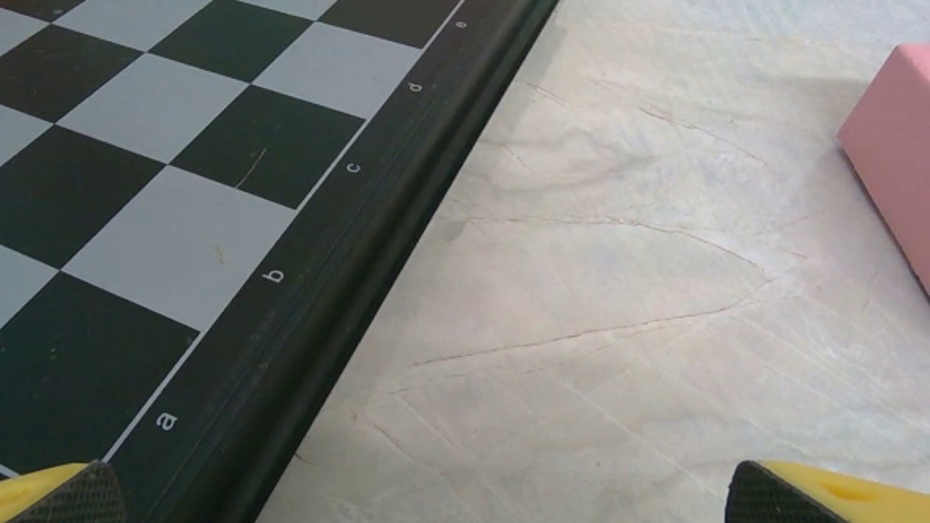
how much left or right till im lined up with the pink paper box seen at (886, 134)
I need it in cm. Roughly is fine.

For the pink paper box seen at (886, 134): 16 centimetres right.

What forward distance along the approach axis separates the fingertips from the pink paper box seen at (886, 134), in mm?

The pink paper box seen at (886, 134) is 140 millimetres ahead.

